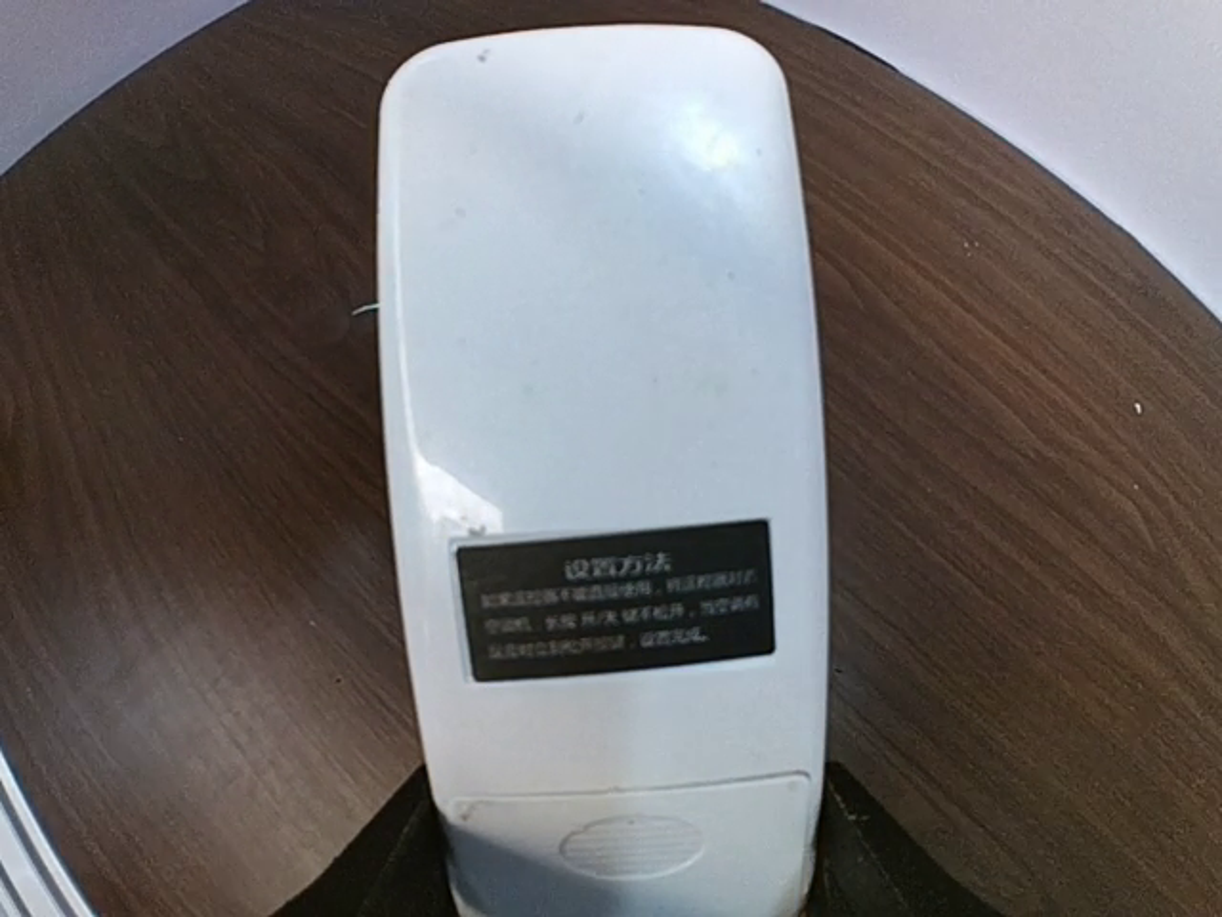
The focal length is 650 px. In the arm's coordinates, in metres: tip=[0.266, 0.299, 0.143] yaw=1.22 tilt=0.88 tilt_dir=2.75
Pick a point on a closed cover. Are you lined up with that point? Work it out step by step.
Closed cover: at (625, 831)
Where the gripper would land if lowered vertically: (631, 801)
Offset right in the picture ≈ -0.001 m
Offset up in the picture ≈ -0.003 m
Picture right, in the arm's axes = (cos(yaw), sin(yaw)) = (cos(1.22), sin(1.22)) = (0.344, 0.939)
Picture up, in the arm's axes = (-sin(yaw), cos(yaw)) = (-0.939, 0.344)
Move = offset right · picture right + offset up · picture up = -0.001 · (0.344, 0.939) + (-0.003) · (-0.939, 0.344) = (0.002, -0.002) m
Target = tip + move = (0.266, 0.299) + (0.002, -0.002) = (0.268, 0.297) m
Distance to move = √(0.002² + (-0.002)²) = 0.003 m
Lined up (within 0.02 m)? 0.003 < 0.02, so yes
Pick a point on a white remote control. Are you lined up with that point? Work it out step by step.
White remote control: at (604, 442)
Where the gripper would land if lowered vertically: (631, 801)
Offset right in the picture ≈ -0.004 m
Offset up in the picture ≈ 0.041 m
Picture right, in the arm's axes = (cos(yaw), sin(yaw)) = (cos(1.22), sin(1.22)) = (0.344, 0.939)
Picture up, in the arm's axes = (-sin(yaw), cos(yaw)) = (-0.939, 0.344)
Move = offset right · picture right + offset up · picture up = -0.004 · (0.344, 0.939) + 0.041 · (-0.939, 0.344) = (-0.040, 0.010) m
Target = tip + move = (0.266, 0.299) + (-0.040, 0.010) = (0.226, 0.309) m
Distance to move = √((-0.040)² + 0.010²) = 0.041 m
Lined up (within 0.02 m)? 0.041 ≥ 0.02, so no
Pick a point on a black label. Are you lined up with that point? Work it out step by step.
Black label: at (613, 598)
Where the gripper would land if lowered vertically: (631, 801)
Offset right in the picture ≈ -0.003 m
Offset up in the picture ≈ 0.026 m
Picture right, in the arm's axes = (cos(yaw), sin(yaw)) = (cos(1.22), sin(1.22)) = (0.344, 0.939)
Picture up, in the arm's axes = (-sin(yaw), cos(yaw)) = (-0.939, 0.344)
Move = offset right · picture right + offset up · picture up = -0.003 · (0.344, 0.939) + 0.026 · (-0.939, 0.344) = (-0.025, 0.006) m
Target = tip + move = (0.266, 0.299) + (-0.025, 0.006) = (0.241, 0.305) m
Distance to move = √((-0.025)² + 0.006²) = 0.026 m
Lined up (within 0.02 m)? 0.026 ≥ 0.02, so no
